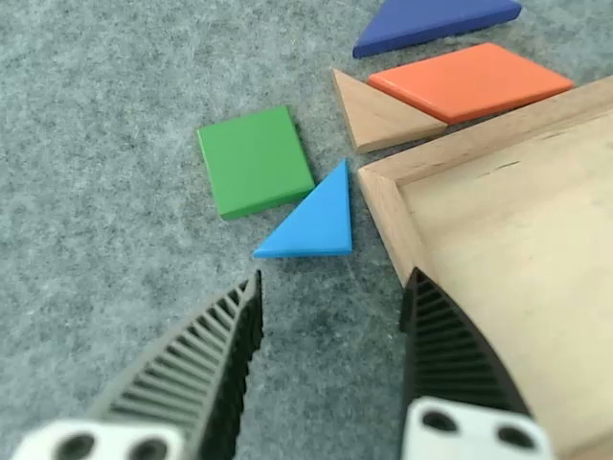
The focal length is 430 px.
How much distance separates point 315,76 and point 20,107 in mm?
104

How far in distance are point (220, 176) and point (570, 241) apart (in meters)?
0.117

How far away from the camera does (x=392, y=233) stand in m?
0.139

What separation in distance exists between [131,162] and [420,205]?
98 millimetres

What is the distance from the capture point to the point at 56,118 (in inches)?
5.94

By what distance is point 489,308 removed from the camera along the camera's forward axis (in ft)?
0.460

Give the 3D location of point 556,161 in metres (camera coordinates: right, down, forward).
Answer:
(0.090, -0.022, 0.151)

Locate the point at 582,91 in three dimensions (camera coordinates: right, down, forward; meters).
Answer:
(0.100, -0.046, 0.152)

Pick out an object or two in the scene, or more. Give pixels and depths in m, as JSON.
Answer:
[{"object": "orange parallelogram", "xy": [469, 81], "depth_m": 0.153}, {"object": "purple triangle", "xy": [436, 18], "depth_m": 0.161}, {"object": "blue triangle", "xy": [314, 225], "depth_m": 0.131}, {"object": "plain wooden triangle", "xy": [379, 115], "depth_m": 0.148}, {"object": "green square", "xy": [255, 160], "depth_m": 0.141}]

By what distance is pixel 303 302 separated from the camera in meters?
0.138

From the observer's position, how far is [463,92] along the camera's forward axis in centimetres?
15.2

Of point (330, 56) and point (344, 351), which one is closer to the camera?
point (344, 351)

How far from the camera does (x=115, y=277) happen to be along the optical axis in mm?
137

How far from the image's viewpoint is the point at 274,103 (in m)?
0.153

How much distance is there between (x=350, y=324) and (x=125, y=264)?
73 millimetres

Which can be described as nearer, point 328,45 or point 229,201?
point 229,201

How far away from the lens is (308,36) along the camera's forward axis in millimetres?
161
